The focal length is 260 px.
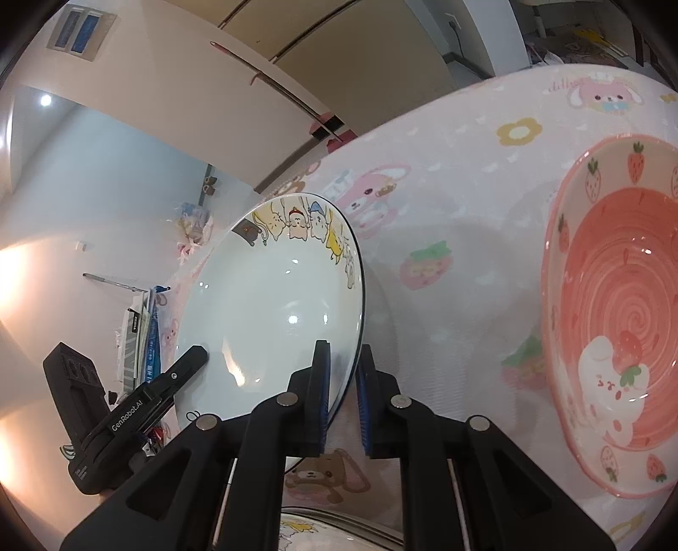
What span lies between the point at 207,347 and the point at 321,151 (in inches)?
59.25

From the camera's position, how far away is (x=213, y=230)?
7.383 ft

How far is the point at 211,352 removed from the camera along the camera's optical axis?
0.623ft

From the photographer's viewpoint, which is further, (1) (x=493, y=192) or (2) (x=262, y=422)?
(1) (x=493, y=192)

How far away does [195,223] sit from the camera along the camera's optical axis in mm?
2368

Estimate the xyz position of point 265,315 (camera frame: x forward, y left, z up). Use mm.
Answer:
(181, 52, -23)

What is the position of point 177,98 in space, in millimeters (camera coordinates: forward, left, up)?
(988, 912, 1050)

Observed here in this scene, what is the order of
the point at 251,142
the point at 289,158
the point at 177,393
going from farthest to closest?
the point at 289,158 > the point at 251,142 > the point at 177,393

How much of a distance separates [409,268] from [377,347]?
0.164ft

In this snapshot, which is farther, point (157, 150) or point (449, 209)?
point (157, 150)

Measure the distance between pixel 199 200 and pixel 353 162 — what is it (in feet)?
10.363

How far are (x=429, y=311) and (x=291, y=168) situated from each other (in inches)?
67.22

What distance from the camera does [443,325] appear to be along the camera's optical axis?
12.8cm

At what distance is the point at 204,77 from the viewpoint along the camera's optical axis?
36.25 inches

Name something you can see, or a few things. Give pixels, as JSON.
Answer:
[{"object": "pink bowl", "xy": [614, 322]}]

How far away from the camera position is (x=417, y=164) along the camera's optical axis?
16.3 cm

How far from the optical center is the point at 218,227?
217.3 centimetres

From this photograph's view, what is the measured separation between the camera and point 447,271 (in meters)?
0.134
